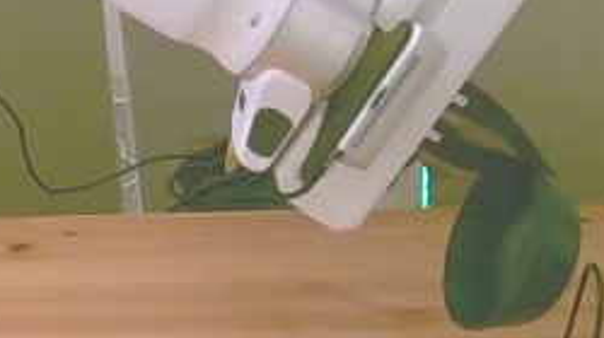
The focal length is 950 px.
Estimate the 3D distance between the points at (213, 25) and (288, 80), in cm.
5.4
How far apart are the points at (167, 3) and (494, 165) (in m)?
0.24
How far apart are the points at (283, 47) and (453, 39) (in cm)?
10.7
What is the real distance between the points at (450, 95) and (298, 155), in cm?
10.2
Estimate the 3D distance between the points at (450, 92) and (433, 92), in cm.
1.1
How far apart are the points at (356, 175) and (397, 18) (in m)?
0.10
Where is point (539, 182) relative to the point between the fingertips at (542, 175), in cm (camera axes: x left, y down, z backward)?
0.5, 0.6, 1.0
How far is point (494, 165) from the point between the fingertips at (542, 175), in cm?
4.2
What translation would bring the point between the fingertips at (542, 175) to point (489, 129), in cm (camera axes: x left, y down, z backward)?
4.4, -2.6, 3.3
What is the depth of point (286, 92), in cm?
55.4
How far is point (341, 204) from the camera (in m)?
0.62
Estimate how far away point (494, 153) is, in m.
0.61
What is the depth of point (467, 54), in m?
0.57
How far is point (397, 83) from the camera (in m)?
0.58
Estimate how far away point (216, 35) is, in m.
0.54
